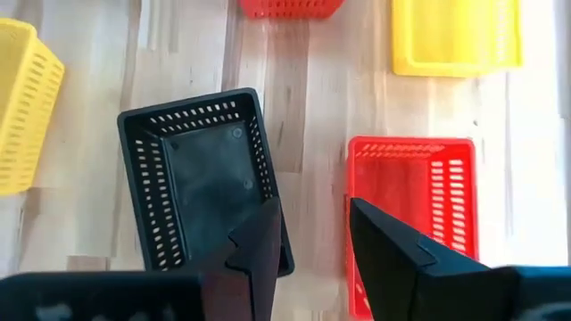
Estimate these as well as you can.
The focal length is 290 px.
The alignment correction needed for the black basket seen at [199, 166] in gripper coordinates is 10.0 cm left and 5.0 cm down.
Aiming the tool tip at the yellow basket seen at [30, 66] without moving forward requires 22.7 cm left and 4.6 cm up.
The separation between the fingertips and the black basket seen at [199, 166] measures 20.4 cm.
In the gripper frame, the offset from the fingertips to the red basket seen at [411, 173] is 11.9 cm right, 6.4 cm down and 18.6 cm forward.
